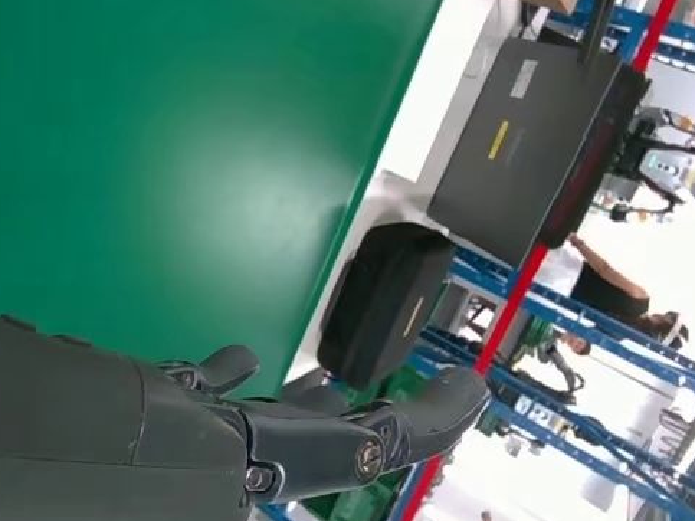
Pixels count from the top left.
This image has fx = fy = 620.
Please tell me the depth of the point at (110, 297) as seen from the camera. 514 millimetres.
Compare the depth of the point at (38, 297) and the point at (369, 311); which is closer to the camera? The point at (38, 297).
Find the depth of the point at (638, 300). 3116 millimetres.
